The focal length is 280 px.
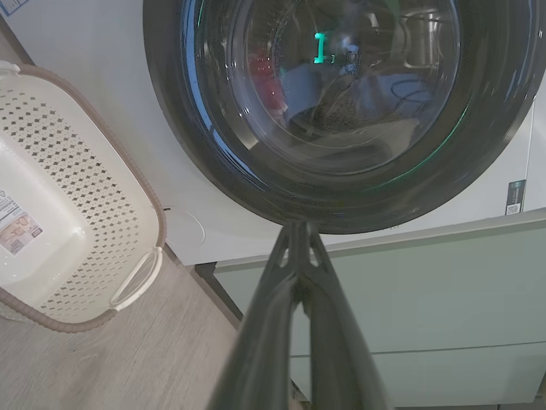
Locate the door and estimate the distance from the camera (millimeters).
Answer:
(342, 102), 404 millimeters

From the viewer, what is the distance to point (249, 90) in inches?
16.84

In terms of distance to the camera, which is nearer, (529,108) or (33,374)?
(529,108)

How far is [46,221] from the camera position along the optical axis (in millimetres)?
470

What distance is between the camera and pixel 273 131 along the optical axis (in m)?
0.453

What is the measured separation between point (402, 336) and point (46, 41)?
92.5 cm

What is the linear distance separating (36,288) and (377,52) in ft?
1.920

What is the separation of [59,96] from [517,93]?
0.586 metres

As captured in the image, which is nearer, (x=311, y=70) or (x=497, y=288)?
(x=311, y=70)

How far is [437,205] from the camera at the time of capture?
39.6 centimetres

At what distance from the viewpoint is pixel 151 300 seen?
2.056ft

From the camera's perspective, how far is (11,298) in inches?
11.84

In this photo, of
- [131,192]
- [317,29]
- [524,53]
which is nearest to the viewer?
[524,53]

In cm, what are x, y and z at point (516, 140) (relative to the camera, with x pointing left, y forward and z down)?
(-34.2, 35.0, -9.0)

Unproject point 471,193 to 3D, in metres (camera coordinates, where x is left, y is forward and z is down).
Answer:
(-0.309, 0.401, -0.017)

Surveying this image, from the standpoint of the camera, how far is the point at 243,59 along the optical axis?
400 mm

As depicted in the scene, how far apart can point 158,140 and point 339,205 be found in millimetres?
322

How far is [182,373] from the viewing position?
2.207 ft
